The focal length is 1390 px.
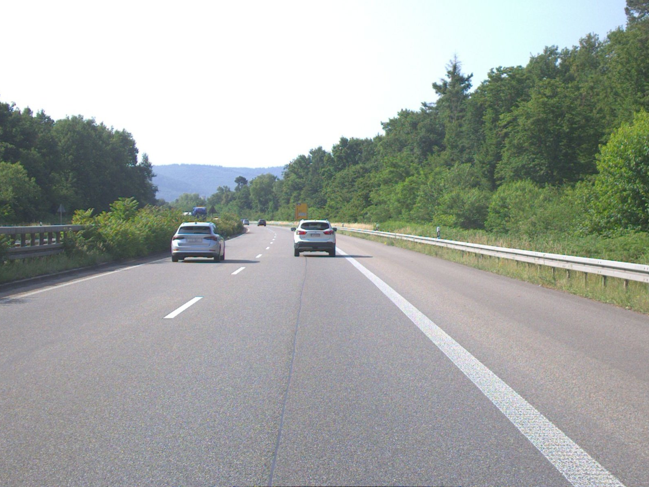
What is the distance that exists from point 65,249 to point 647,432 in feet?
104

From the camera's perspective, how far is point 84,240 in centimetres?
4224

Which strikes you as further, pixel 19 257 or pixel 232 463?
pixel 19 257

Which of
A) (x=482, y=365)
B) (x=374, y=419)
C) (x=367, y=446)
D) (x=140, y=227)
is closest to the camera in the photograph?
(x=367, y=446)

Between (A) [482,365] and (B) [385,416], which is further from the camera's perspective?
(A) [482,365]

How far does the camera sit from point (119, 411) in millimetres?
11238

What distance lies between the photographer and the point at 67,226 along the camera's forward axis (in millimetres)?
42101

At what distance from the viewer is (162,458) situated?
892 cm

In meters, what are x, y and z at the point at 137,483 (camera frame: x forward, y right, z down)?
(8.08, -1.09, 1.38)

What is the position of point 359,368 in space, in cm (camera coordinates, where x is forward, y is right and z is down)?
(1452, 36, 130)

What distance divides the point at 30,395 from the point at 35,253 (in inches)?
968

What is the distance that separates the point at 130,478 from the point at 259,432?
1984mm

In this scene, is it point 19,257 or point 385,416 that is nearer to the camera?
point 385,416

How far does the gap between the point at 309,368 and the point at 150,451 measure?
542cm

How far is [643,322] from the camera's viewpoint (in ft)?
69.7

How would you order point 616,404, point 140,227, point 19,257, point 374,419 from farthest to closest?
point 140,227
point 19,257
point 616,404
point 374,419

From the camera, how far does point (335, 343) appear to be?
56.9 ft

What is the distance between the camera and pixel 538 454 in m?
9.24

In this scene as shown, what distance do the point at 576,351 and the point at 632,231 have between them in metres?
23.0

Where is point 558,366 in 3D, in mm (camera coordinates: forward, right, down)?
(14809, 2492, 1304)

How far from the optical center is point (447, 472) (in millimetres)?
8560

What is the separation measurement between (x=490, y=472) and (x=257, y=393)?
4.10 meters

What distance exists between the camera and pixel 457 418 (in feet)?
36.2
